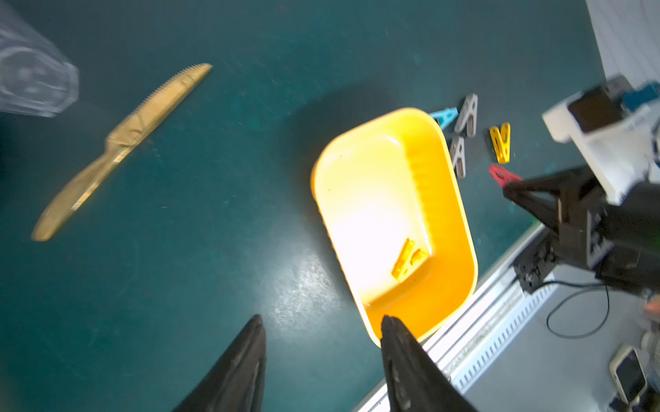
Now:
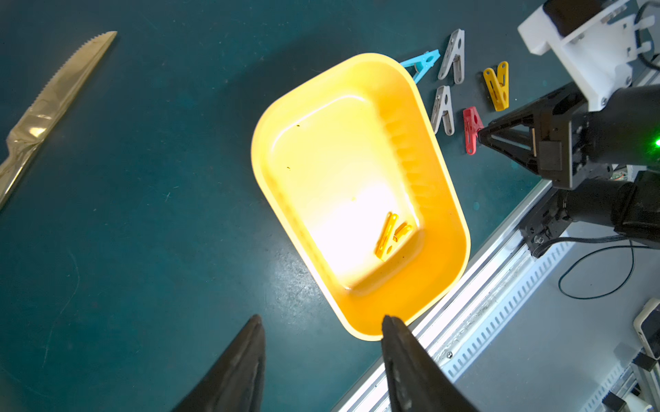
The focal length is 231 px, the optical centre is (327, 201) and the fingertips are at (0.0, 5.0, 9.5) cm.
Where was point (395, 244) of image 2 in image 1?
[410, 267]
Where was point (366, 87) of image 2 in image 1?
[402, 133]
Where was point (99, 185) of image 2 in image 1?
[172, 187]
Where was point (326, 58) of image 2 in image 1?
[367, 105]
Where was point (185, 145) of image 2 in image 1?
[248, 161]
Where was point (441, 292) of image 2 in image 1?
[447, 317]
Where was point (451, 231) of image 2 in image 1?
[461, 262]
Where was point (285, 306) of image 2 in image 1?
[309, 314]
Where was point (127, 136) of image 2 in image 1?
[202, 148]
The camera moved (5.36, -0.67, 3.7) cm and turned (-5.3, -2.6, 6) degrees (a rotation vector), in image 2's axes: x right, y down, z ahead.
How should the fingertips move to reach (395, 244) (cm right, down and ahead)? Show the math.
Match in image 1: (410, 267)
Lens distortion: small
With the camera's turn undone = (410, 267) rotated by (5.3, 2.6, -6) degrees = (426, 236)
Shift in x = 426 - 395 = 31 px
Pixels from centre = 426 - 327 = 99 px
Depth = (focal length * move right - pixels from centre * move ahead) / shift = (231 * 5.36 - 99 * 3.7) / 31 = (1238.16 - 366.3) / 31 = 871.86 / 31 = 28.1 cm
Right of the camera ≈ 8.3 cm
Down from the camera ≈ 4.9 cm
Offset = (right, down, depth) - fingertips = (8.3, 4.9, 28.1) - (0.0, 5.0, 9.5) = (8.3, -0.1, 18.6) cm
Between the fingers? no
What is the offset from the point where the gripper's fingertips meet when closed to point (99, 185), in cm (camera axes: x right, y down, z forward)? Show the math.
Match in image 1: (172, 187)
Lens distortion: small
With the camera's turn undone = (172, 187) rotated by (5.3, 2.6, -6) degrees = (184, 182)
Shift in x = 184 - 99 = 85 px
Pixels from centre = 184 - 327 = -143 px
Depth = (focal length * move right - pixels from centre * move ahead) / shift = (231 * 5.36 - (-143) * 3.7) / 85 = (1238.16 - (-529.1)) / 85 = 1767.26 / 85 = 20.8 cm
Right of the camera ≈ -20.6 cm
Down from the camera ≈ -1.3 cm
Offset = (right, down, depth) - fingertips = (-20.6, -1.3, 20.8) - (0.0, 5.0, 9.5) = (-20.6, -6.3, 11.3) cm
Between the fingers? no
